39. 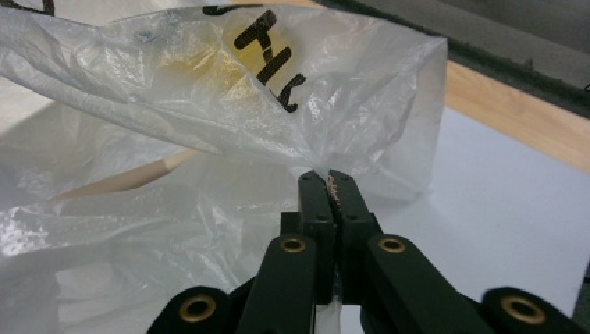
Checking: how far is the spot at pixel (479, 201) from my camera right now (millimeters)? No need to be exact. roughly 298 millimeters
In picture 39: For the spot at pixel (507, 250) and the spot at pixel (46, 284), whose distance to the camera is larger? the spot at pixel (507, 250)
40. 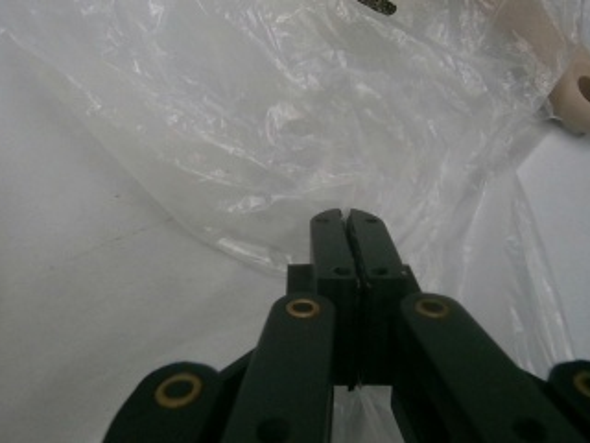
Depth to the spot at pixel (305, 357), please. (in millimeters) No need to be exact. roughly 61 millimeters
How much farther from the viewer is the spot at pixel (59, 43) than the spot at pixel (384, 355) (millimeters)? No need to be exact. roughly 86 millimeters
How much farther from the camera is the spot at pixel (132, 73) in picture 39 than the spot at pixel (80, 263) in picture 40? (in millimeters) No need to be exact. 38 millimeters
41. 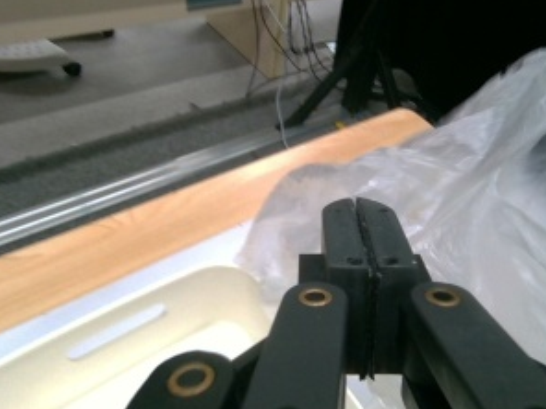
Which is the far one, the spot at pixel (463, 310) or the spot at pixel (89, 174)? the spot at pixel (89, 174)
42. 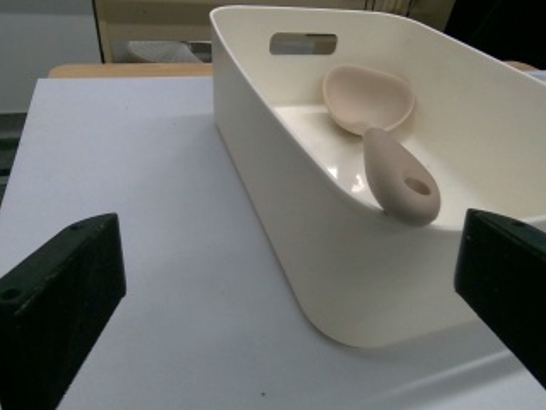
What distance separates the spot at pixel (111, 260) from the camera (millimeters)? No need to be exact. roughly 86 millimeters
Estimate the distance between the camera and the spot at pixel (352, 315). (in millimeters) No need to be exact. roughly 170 millimeters
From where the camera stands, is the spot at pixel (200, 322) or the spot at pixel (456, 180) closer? the spot at pixel (200, 322)
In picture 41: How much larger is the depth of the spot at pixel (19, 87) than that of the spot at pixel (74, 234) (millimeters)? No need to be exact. roughly 1107 millimeters
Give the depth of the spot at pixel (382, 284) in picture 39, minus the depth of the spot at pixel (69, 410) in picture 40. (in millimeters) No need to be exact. -35 millimeters
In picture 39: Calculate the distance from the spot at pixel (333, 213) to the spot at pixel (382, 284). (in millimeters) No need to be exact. roughly 30 millimeters
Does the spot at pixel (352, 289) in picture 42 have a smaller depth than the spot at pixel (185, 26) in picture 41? yes
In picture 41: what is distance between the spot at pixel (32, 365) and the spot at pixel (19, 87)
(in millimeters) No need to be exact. roughly 1598 millimeters
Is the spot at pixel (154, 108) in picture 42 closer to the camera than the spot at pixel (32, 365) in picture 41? no
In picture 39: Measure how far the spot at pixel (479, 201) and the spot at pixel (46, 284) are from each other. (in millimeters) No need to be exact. roughly 385 millimeters
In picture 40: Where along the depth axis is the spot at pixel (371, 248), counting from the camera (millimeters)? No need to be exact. roughly 90 millimeters
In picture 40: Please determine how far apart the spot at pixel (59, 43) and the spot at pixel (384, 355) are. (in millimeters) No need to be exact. roughly 174 millimeters
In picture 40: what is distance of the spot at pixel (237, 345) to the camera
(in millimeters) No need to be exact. roughly 85 millimeters
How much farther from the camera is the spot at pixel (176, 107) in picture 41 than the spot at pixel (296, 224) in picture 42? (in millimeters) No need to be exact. 1388 millimeters
